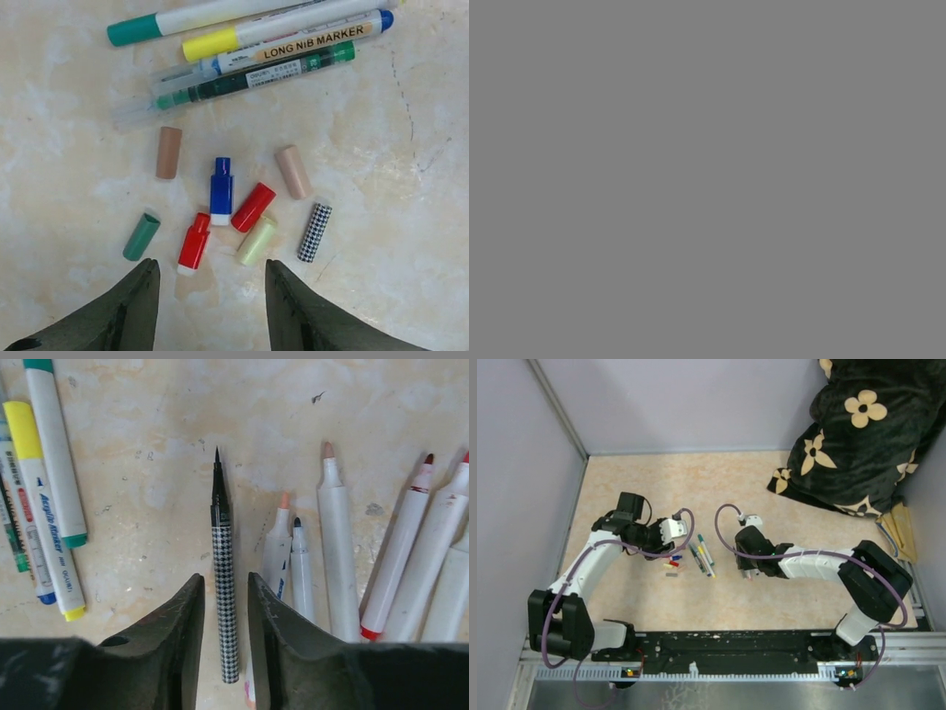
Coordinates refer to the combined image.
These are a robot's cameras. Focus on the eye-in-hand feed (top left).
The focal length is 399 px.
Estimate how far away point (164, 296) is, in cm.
26.6
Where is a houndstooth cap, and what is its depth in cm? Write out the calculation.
Pixel: (314, 233)
Edge pixels: (303, 261), (324, 203)
Span in the image = √((324 − 303)² + (261 − 203)²) = 62 px
Actual span ≈ 3.6 cm
Distance = focal length × actual span / span in the image = 399 × 3.6 / 62 = 23.2 cm
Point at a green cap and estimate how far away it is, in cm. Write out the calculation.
Pixel: (141, 236)
Edge pixels: (129, 260), (153, 215)
Span in the image = √((153 − 129)² + (260 − 215)²) = 51 px
Actual span ≈ 3.3 cm
Distance = focal length × actual span / span in the image = 399 × 3.3 / 51 = 25.8 cm
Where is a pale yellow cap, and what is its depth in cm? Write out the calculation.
Pixel: (257, 241)
Edge pixels: (242, 264), (272, 218)
Span in the image = √((272 − 242)² + (264 − 218)²) = 55 px
Actual span ≈ 3.3 cm
Distance = focal length × actual span / span in the image = 399 × 3.3 / 55 = 23.9 cm
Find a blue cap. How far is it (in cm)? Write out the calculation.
Pixel: (220, 191)
Edge pixels: (221, 157), (221, 225)
Span in the image = 225 − 157 = 68 px
Actual span ≈ 4.0 cm
Distance = focal length × actual span / span in the image = 399 × 4.0 / 68 = 23.5 cm
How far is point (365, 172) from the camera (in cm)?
22.8
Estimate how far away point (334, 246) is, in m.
0.240
